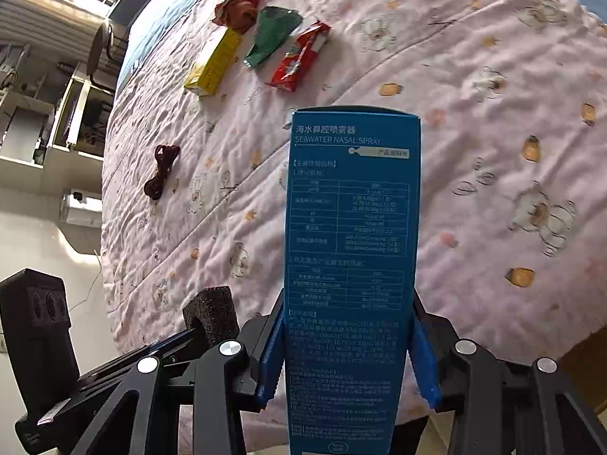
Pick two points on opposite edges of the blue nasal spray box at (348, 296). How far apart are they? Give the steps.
Actual size: about 4.4 cm
Edges: (284, 294), (412, 299)
Apparent size = sqrt((412 - 284)^2 + (299 - 294)^2) = 128 px
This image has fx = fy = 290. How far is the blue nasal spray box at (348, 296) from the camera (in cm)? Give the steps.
Depth = focal length * actual size / apparent size = 290 * 4.4 / 128 = 10.0 cm
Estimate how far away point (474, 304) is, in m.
0.20
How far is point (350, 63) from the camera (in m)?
0.28
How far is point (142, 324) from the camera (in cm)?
40.6
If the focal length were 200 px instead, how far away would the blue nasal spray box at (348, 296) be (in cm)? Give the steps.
Depth = focal length * actual size / apparent size = 200 * 4.4 / 128 = 6.9 cm
